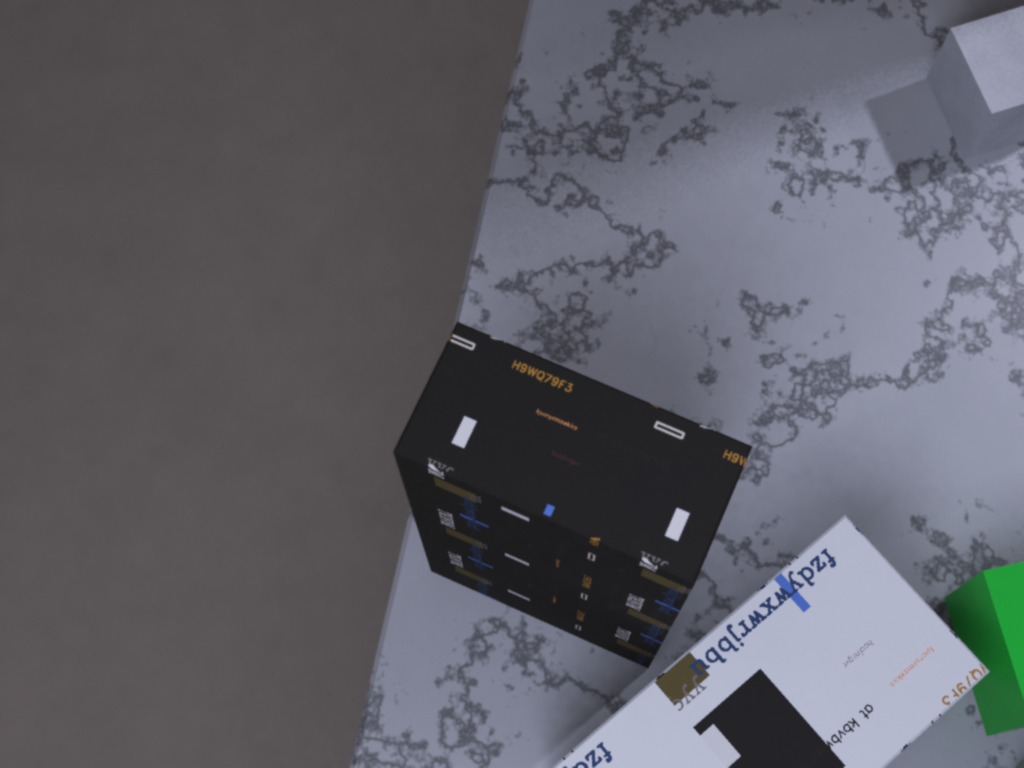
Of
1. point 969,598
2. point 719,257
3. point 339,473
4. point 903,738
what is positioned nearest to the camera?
point 903,738

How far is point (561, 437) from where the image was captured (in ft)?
1.335

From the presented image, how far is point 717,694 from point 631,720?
28 millimetres

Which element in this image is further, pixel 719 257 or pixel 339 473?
pixel 339 473

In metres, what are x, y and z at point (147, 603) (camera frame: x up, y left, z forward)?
(-0.179, 0.297, 1.258)

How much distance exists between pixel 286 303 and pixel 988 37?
33.19 inches

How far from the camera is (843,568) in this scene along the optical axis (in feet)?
1.609

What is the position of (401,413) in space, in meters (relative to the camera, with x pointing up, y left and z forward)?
(-0.025, 0.094, 1.305)

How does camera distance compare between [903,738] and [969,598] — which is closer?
[903,738]

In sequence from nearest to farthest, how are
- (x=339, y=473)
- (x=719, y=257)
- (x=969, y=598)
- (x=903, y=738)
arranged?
(x=903, y=738), (x=969, y=598), (x=719, y=257), (x=339, y=473)

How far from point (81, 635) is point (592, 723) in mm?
803

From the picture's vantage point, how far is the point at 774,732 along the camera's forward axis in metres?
0.475

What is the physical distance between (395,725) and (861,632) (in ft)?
0.554

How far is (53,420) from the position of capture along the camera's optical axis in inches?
51.45

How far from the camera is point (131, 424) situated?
1305 millimetres

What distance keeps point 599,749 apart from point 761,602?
6.9cm

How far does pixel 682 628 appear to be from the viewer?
1.824ft

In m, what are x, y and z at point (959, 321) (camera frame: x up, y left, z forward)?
(0.024, -0.171, 0.591)

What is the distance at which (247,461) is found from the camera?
1294mm

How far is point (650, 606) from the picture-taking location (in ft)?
1.465

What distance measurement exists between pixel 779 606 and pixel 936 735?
0.333 feet

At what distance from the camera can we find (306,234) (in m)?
1.357
